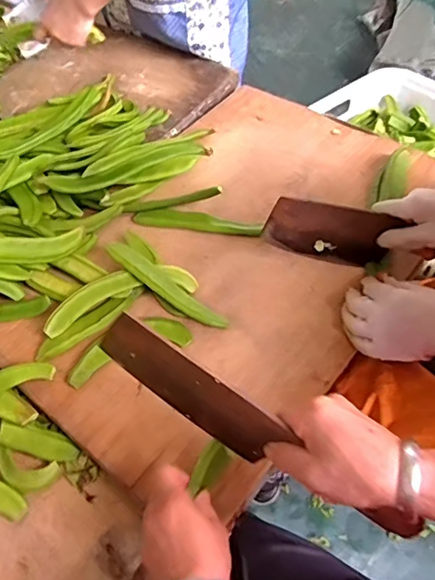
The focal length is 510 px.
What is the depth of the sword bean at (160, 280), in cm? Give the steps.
Edge pixels: (117, 242), (222, 328)
Actual size ≈ 17.2 cm
Size in pixels = √((222 - 117)² + (328 - 242)²) = 136 px
Distance from the camera = focal length · actual size / size in pixels = 510 · 17.2 / 136 = 64.5 cm
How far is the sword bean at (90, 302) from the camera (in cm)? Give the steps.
Edge pixels: (43, 329), (130, 274)
Actual size ≈ 12.8 cm
Size in pixels = √((130 - 43)² + (329 - 274)²) = 103 px
Distance from the camera = focal length · actual size / size in pixels = 510 · 12.8 / 103 = 63.4 cm
